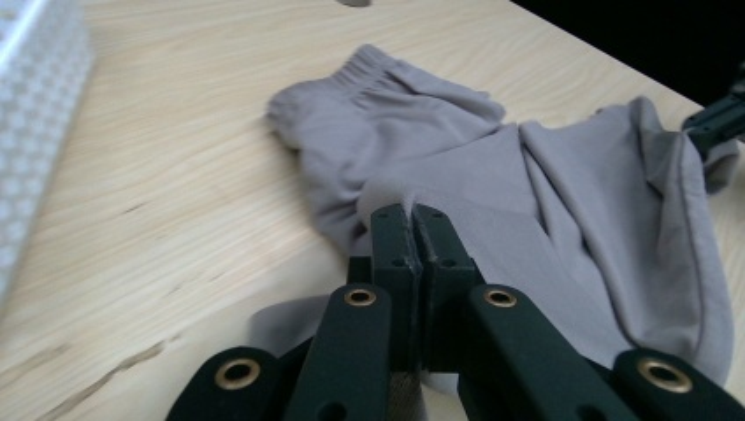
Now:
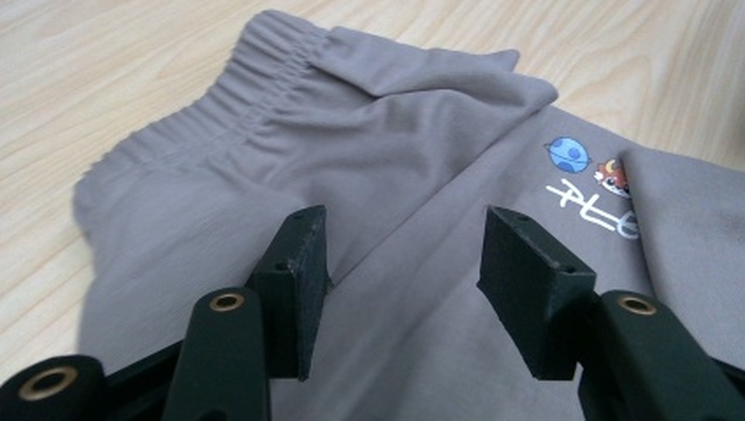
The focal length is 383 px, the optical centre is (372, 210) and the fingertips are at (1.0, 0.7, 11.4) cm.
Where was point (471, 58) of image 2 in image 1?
[466, 90]
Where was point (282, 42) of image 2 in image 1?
[374, 59]
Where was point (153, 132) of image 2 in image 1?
[305, 85]
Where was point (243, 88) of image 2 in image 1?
[352, 76]
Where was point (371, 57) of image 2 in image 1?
[416, 75]
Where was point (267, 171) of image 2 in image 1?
[358, 114]
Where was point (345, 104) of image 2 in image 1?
[401, 92]
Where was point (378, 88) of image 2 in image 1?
[418, 89]
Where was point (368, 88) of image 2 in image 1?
[412, 87]
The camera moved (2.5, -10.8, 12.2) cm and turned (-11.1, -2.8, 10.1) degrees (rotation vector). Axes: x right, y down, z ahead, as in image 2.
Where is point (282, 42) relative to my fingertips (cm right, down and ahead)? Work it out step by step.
Match in image 1: (374, 59)
Lens distortion: small
With the camera's turn undone = (374, 59) rotated by (11.1, 2.8, -10.1) degrees = (358, -34)
Shift in x = 358 - 282 = 76 px
Pixels from centre = 358 - 372 = -14 px
Depth = (focal length * move right - pixels from centre * move ahead) / shift = (383 * 2.5 - (-14) * 12.2) / 76 = (957.5 - (-170.8)) / 76 = 1128.3 / 76 = 14.8 cm
Right of the camera = (x - centre x) * depth / focal length = (282 - 372) * 14.8 / 383 = -3.5 cm
Down from the camera = (y - centre y) * depth / focal length = (42 - 210) * 14.8 / 383 = -6.5 cm
From the fingertips = (right, down, depth) - fingertips = (-3.5, -6.5, 14.8) - (1.0, 0.7, 11.4) = (-4.5, -7.2, 3.4) cm
Is that point where the fingertips would close? no
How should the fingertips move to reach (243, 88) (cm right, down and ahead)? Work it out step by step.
Match in image 1: (352, 76)
Lens distortion: small
With the camera's turn undone = (352, 76) rotated by (11.1, 2.8, -10.1) degrees = (338, -9)
Shift in y = -9 - 88 = -97 px
Pixels from centre = -9 - 210 = -219 px
Depth = (focal length * move down - pixels from centre * move ahead) / shift = (383 * (-10.8) - (-219) * 12.2) / (-97) = (-4136.4 - (-2671.8)) / (-97) = -1464.6 / (-97) = 15.1 cm
Right of the camera = (x - centre x) * depth / focal length = (243 - 372) * 15.1 / 383 = -5.1 cm
Down from the camera = (y - centre y) * depth / focal length = (88 - 210) * 15.1 / 383 = -4.8 cm
From the fingertips = (right, down, depth) - fingertips = (-5.1, -4.8, 15.1) - (1.0, 0.7, 11.4) = (-6.1, -5.5, 3.7) cm
Is that point where the fingertips would close? no
